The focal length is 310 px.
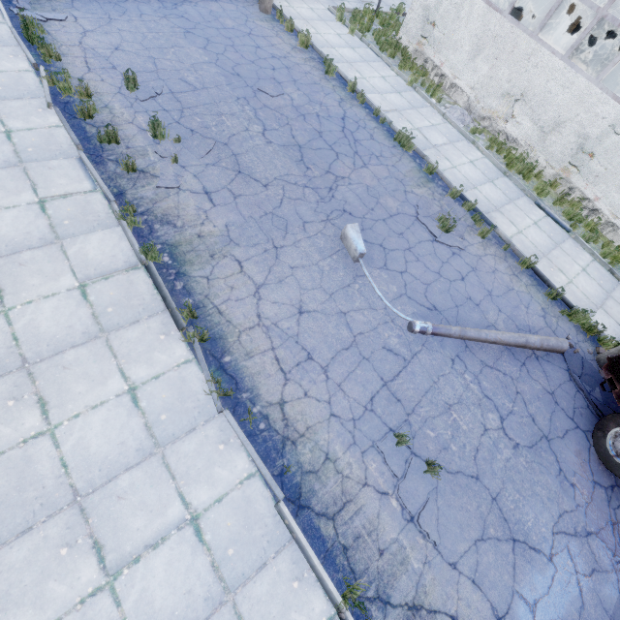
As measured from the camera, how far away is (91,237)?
554 cm

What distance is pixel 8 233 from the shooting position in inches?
205

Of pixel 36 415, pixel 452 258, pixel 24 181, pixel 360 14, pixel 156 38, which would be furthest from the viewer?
pixel 360 14

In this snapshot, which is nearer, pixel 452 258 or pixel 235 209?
pixel 235 209

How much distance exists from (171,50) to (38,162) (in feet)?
18.9

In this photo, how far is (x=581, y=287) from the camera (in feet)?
29.8

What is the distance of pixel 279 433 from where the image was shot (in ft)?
16.0

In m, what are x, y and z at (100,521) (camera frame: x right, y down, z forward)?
(-2.58, 2.60, 3.81)

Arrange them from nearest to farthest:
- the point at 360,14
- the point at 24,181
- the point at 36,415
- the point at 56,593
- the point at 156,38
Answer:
the point at 56,593
the point at 36,415
the point at 24,181
the point at 156,38
the point at 360,14

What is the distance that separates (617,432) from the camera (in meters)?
6.06

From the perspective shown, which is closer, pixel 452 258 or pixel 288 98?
pixel 452 258

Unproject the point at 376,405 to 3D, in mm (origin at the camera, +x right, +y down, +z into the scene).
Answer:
(1190, 1711, 5559)

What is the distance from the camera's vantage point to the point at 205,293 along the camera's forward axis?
5684mm

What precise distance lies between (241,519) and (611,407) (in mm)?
8364

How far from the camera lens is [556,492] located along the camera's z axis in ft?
18.8

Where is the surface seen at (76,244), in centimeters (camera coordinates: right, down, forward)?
(-409, -114, 541)

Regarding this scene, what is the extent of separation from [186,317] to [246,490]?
2.84 m

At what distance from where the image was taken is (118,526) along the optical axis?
3836 mm

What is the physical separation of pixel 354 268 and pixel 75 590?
648cm

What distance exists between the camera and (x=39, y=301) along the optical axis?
4.83 meters

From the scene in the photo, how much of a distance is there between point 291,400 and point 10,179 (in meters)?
6.50

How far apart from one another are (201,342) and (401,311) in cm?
416
